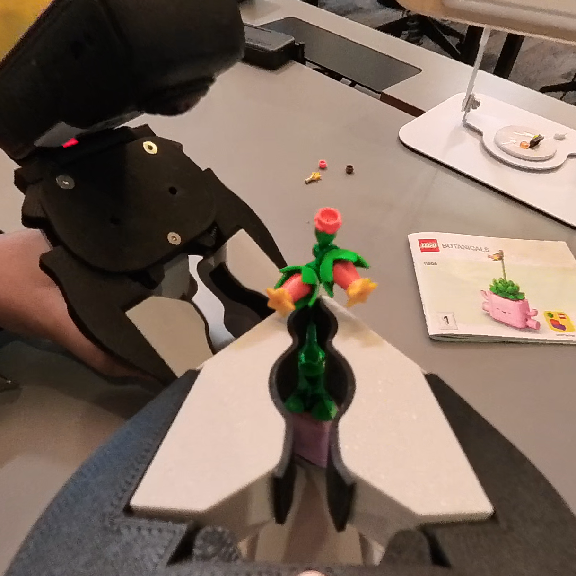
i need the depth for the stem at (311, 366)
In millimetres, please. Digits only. 136
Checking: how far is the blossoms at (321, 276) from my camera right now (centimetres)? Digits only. 11.1
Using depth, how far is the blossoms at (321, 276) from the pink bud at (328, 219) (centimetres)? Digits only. 1.6
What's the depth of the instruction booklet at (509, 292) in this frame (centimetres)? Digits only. 27.5
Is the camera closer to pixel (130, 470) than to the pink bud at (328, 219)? Yes
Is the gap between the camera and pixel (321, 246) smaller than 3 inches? No
